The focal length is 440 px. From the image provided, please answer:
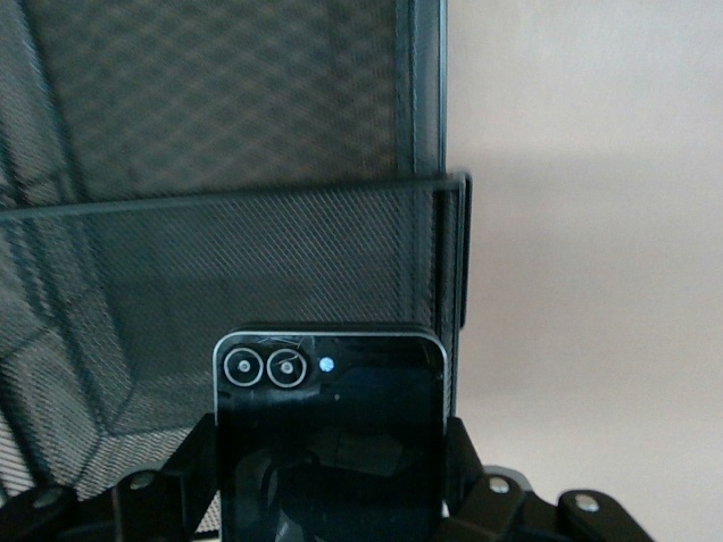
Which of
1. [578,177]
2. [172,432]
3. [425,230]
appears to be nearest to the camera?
[425,230]

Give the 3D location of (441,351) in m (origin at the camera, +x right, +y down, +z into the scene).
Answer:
(0.025, 0.025, 0.136)

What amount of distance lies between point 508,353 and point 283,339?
331 millimetres

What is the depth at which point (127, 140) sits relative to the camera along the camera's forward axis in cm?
31.3

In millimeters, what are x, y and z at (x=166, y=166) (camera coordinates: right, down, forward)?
(-143, -77, 323)

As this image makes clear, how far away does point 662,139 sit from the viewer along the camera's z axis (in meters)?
0.36

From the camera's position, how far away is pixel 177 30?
29.1cm

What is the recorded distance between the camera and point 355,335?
13.6cm

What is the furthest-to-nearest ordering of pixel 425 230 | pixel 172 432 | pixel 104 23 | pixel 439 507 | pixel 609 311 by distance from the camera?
pixel 609 311 > pixel 172 432 > pixel 104 23 > pixel 425 230 > pixel 439 507

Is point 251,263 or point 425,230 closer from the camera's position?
point 425,230

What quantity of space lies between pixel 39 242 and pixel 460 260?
0.25m

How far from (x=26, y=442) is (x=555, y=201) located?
0.40m

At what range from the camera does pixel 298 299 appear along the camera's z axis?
36.5 cm

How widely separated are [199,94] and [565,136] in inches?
10.99

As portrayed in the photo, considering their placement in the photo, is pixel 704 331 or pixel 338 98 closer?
pixel 338 98

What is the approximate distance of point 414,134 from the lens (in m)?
0.28

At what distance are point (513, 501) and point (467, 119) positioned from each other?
0.29m

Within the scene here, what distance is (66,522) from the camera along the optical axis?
0.330ft

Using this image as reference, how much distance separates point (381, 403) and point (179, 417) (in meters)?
0.27

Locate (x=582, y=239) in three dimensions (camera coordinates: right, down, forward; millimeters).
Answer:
(194, -28, 382)

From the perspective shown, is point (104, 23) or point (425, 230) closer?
point (425, 230)

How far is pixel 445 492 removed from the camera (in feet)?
0.46

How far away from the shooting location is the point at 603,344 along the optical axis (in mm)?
428
